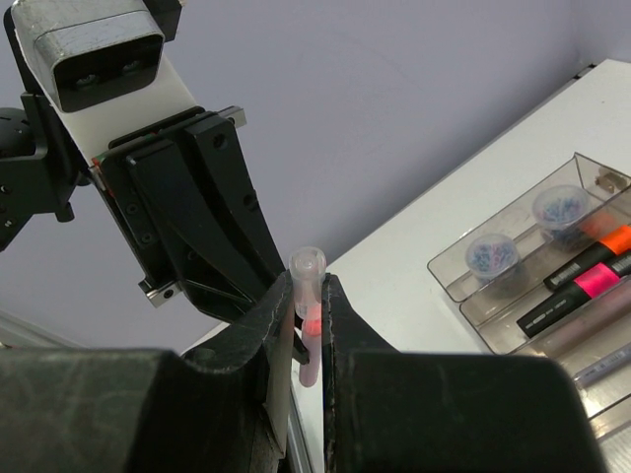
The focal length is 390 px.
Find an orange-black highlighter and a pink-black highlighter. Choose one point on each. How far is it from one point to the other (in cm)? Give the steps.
Orange-black highlighter: pixel (612, 245), depth ≈ 41.9 cm
Pink-black highlighter: pixel (603, 276), depth ≈ 39.0 cm
Difference across the image ≈ 4.3 cm
Depth difference = 41.9 − 39.0 = 2.9 cm
Distance = √(difference across the image² + depth difference²) = √(4.3² + 2.9²) = 5.2 cm
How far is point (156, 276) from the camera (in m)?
0.216
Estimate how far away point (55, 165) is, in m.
0.235
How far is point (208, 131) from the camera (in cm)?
17.7
